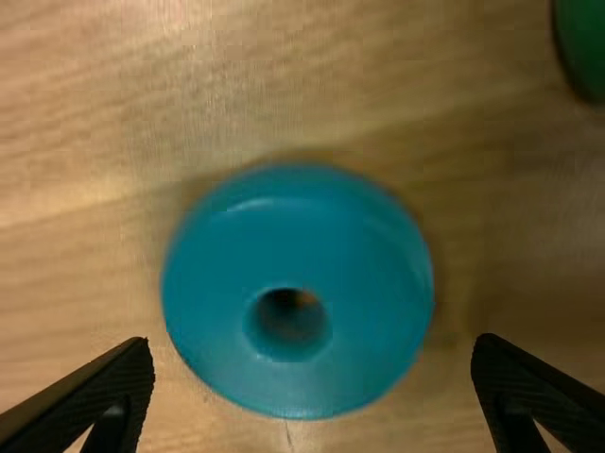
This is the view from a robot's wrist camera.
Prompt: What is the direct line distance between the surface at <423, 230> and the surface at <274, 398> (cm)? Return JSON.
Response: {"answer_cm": 5.4}

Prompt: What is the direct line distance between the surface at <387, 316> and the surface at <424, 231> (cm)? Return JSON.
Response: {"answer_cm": 2.5}

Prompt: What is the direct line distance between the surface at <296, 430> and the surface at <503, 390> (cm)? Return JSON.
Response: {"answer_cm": 7.4}

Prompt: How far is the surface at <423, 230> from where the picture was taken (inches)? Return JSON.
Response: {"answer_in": 3.6}

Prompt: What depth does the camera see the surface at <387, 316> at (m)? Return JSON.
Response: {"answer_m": 0.077}

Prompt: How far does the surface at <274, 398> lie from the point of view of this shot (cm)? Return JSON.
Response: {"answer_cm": 8.7}

